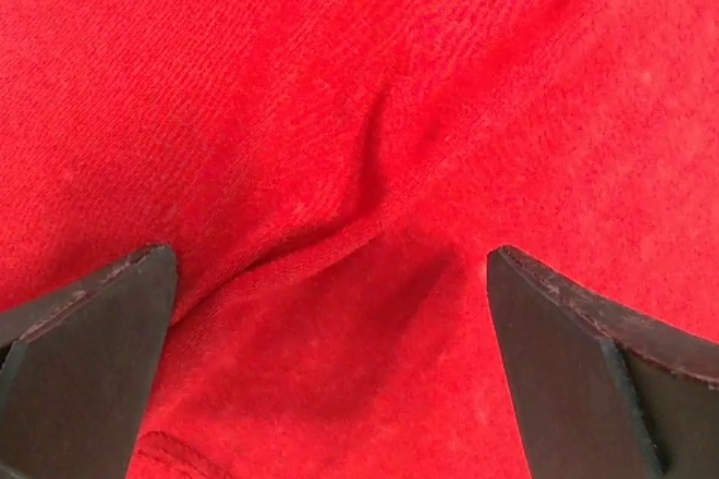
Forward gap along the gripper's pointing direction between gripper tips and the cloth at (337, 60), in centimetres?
3.4 centimetres more.
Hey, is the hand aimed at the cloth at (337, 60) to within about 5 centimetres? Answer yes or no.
yes
